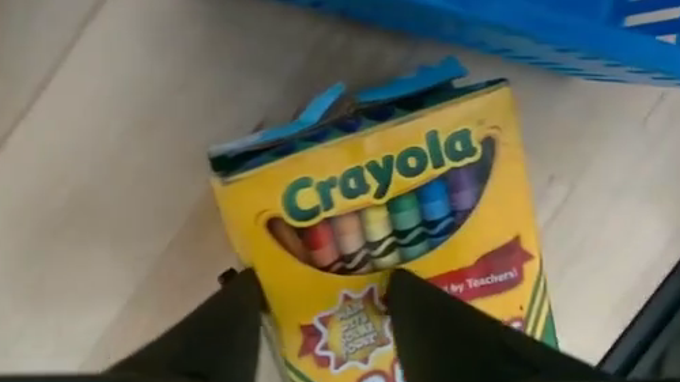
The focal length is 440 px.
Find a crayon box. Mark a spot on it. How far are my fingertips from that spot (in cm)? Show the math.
Where the fingertips would meet: at (328, 293), depth ≈ 11.0 cm
Crayon box: at (367, 191), depth ≈ 8.9 cm
Ahead = object depth - fingertip depth = 8.9 - 11.0 = -2.1 cm
Right of the fingertips ≈ 0.6 cm
Down from the fingertips ≈ -2.4 cm
Total distance = √(ahead² + right² + down²) = √((-2.1)² + 0.6² + (-2.4)²) = 3.2 cm
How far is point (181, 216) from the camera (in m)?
0.094
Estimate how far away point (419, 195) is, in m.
0.091
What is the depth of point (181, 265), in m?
0.096
